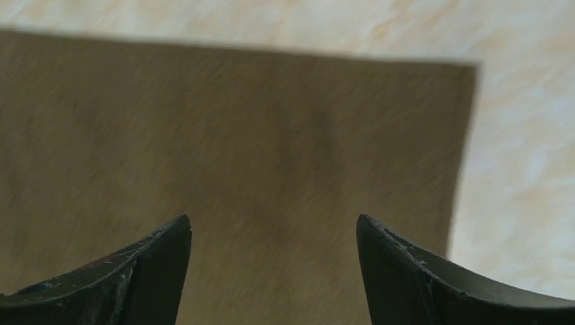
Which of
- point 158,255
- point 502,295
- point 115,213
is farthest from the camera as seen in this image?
point 115,213

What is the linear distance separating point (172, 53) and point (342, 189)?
18.3 centimetres

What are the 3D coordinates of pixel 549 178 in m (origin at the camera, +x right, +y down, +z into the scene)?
(0.190, 0.011, 0.250)

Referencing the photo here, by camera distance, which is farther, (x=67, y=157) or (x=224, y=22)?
(x=67, y=157)

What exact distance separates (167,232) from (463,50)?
246mm

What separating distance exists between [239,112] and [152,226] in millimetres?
127

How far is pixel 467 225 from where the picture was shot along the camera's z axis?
25.9cm

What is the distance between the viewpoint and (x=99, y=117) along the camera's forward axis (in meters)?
0.31

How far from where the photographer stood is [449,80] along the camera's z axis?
0.26 meters

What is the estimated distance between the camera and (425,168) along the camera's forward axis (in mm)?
263

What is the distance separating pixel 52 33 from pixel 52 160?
0.382ft

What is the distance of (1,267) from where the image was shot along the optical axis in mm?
328

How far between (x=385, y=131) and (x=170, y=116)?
0.18 m

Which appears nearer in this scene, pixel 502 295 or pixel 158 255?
pixel 502 295

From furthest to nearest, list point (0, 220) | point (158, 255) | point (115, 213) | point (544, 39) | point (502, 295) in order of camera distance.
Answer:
point (0, 220)
point (115, 213)
point (544, 39)
point (158, 255)
point (502, 295)

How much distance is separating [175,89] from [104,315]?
0.25 meters

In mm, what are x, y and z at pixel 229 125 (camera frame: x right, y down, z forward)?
(-48, -31, 287)

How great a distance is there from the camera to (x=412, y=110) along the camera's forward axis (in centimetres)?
26.4

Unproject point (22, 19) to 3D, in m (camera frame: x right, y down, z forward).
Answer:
(-0.246, -0.133, 0.317)

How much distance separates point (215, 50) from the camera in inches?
11.32

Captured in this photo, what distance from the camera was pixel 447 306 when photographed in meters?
0.07

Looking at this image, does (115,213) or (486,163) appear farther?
(115,213)

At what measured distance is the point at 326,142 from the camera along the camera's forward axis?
10.82 inches
